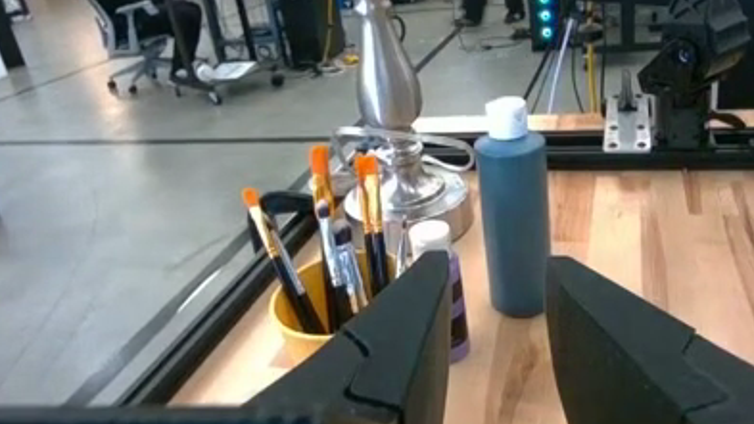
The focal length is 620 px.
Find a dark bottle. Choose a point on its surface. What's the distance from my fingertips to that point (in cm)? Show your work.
Where the fingertips would meet: at (498, 279), depth ≈ 11.0 cm
Dark bottle: at (515, 212), depth ≈ 43.2 cm
Forward = object depth − fingertip depth = 43.2 − 11.0 = 32.2 cm
Right of the fingertips ≈ 4.1 cm
Down from the fingertips ≈ 0.9 cm
Straight-line distance = √(forward² + right² + down²) = √(32.2² + 4.1² + 0.9²) = 32.5 cm
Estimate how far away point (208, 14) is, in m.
4.360
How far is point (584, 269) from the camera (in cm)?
9.8
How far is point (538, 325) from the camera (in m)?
0.457
